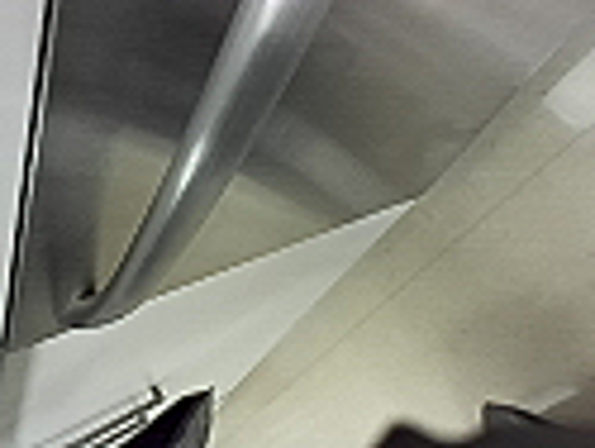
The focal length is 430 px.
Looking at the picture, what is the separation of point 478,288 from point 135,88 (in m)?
0.862

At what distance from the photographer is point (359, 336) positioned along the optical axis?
3.744 feet

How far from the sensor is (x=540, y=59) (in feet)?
2.163

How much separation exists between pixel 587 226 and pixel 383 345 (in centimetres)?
52.9

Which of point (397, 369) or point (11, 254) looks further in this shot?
point (397, 369)

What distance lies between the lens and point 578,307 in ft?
2.619

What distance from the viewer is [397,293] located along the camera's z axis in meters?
1.035

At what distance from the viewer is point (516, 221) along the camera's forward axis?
2.747ft

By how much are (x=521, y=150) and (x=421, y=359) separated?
1.707 ft

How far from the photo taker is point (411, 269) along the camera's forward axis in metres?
0.998

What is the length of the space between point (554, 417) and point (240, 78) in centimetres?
94.4

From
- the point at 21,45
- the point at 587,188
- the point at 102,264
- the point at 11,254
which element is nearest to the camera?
the point at 21,45

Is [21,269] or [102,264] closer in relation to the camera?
[21,269]

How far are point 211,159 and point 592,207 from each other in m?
0.793

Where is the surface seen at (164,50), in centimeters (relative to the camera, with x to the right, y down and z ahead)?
(-6.2, -8.1, 19.8)

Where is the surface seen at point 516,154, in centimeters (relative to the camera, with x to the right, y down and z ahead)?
(40.6, -12.9, 81.5)

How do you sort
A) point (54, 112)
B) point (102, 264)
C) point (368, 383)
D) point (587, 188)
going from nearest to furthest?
point (54, 112) → point (102, 264) → point (587, 188) → point (368, 383)

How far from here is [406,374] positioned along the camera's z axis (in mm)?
1061

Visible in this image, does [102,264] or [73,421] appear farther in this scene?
[73,421]

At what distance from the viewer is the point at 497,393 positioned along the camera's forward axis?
0.916 metres

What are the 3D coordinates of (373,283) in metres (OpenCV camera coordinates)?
(0.189, 0.148, 1.078)

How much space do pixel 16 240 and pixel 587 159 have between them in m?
0.840

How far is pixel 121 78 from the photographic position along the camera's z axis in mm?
191
